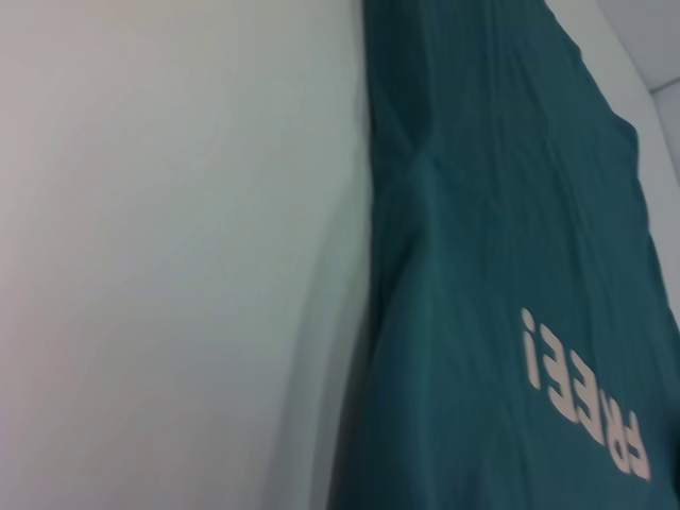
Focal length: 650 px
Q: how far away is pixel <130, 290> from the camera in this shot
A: Around 16.9cm
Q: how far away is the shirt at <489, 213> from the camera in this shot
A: Around 37.8cm
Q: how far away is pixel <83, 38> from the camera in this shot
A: Around 18.5cm
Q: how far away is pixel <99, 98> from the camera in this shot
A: Around 18.3cm
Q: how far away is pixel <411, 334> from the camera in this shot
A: Around 23.3cm
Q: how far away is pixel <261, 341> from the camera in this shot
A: Around 20.0cm
